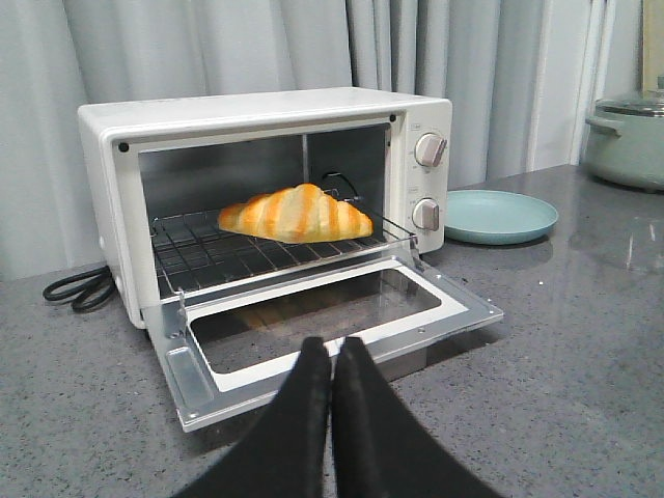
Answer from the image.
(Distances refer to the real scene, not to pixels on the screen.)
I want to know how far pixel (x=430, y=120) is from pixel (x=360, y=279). 195 mm
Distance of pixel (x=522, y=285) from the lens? 583 mm
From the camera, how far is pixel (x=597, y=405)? 396 mm
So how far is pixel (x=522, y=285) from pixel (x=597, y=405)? 200 mm
